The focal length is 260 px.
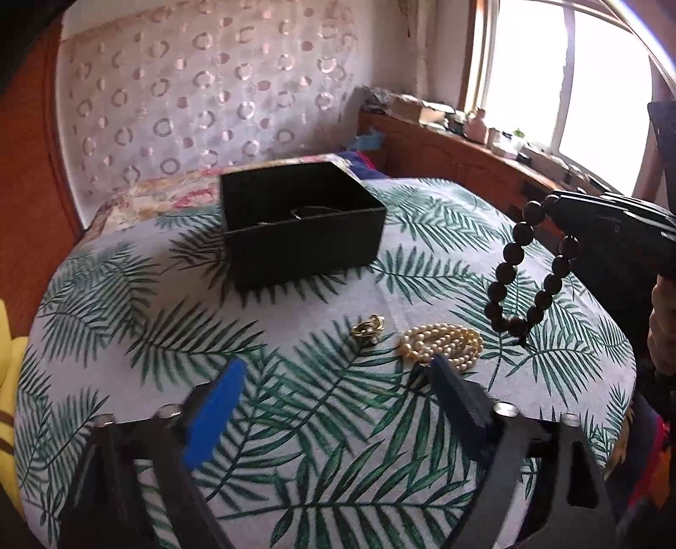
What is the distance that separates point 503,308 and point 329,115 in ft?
6.99

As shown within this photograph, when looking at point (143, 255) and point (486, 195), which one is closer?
point (143, 255)

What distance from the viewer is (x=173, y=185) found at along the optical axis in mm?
1020

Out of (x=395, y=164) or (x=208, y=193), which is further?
(x=395, y=164)

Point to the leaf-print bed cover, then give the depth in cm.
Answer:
(296, 338), 17.1 cm

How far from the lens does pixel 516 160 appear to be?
43.39 inches

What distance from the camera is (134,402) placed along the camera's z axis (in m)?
0.12

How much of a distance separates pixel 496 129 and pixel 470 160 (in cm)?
34.4

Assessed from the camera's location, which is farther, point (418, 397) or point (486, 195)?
point (486, 195)

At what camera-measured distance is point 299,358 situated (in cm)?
16.0

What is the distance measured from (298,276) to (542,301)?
0.586ft

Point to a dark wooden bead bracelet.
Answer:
(522, 277)

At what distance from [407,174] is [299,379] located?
179.9 cm

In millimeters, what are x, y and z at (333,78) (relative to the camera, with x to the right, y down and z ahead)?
(-34, -1652, 1560)

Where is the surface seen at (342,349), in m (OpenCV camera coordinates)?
(0.003, 0.041, 0.168)

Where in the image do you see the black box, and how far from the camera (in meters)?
(302, 226), 0.176 meters

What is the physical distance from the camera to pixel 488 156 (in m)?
1.07

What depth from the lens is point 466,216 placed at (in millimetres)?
336

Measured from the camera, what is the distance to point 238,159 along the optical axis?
5.763 ft

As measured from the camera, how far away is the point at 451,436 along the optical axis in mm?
125
